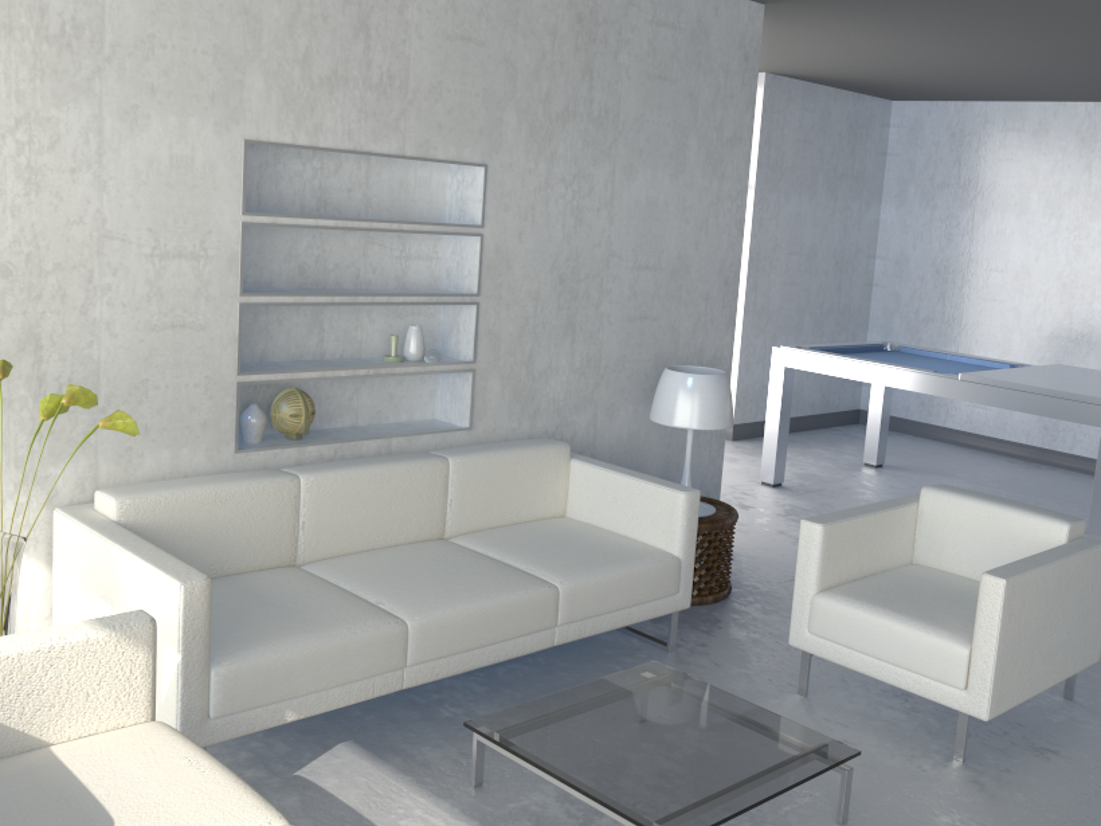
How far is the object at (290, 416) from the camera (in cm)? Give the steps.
Edge pixels: (292, 386), (292, 439)
Physical size ~ 17.9 cm
Size in pixels = 439 - 386 = 53 px
Focal length ~ 1190 px
Depth = focal length * physical size / size in pixels = 1190 * 17.9 / 53 = 401.9 cm
